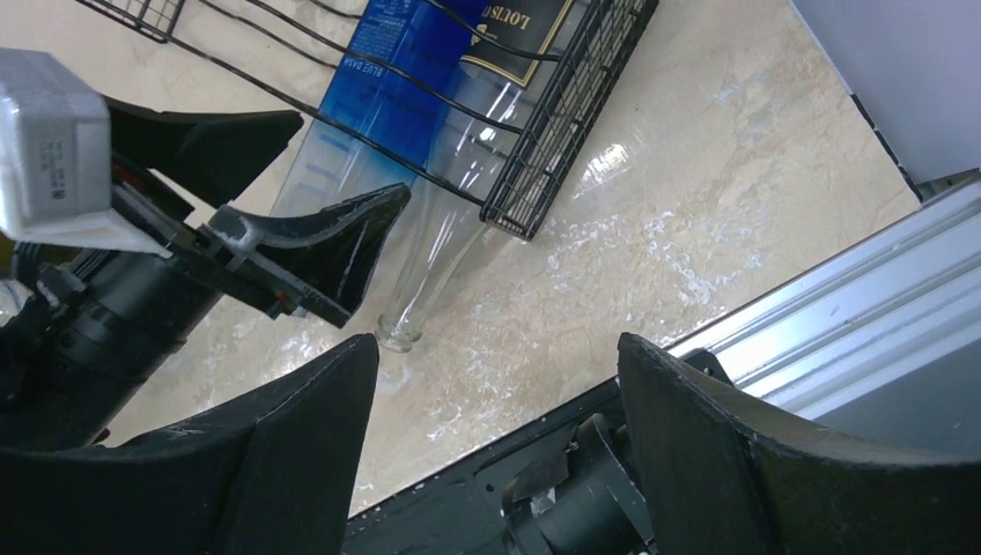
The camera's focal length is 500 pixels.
The left/right gap between the gripper fingers and the black label @ (536, 26) measures 2.3 centimetres right.
Along the tool axis, the black label @ (536, 26) sits beyond the tool tip by 21.5 centimetres.
